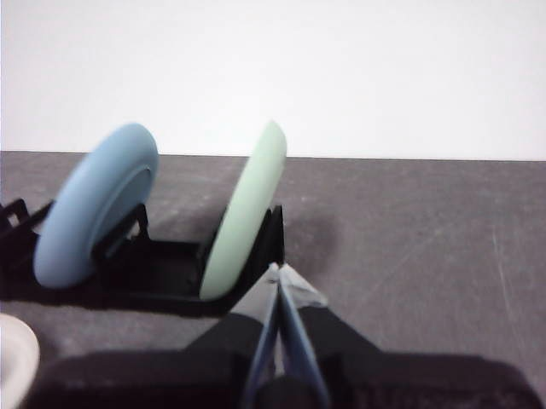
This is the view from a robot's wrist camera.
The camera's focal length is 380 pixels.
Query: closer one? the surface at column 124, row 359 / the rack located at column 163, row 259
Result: The surface at column 124, row 359
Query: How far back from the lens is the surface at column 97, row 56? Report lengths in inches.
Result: 31.4 in
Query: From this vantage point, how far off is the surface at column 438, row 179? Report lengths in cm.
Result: 68.0 cm
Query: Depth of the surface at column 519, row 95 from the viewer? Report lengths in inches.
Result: 27.4 in
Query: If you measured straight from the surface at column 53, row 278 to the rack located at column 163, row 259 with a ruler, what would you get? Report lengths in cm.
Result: 14.5 cm
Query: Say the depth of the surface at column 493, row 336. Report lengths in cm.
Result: 36.7 cm
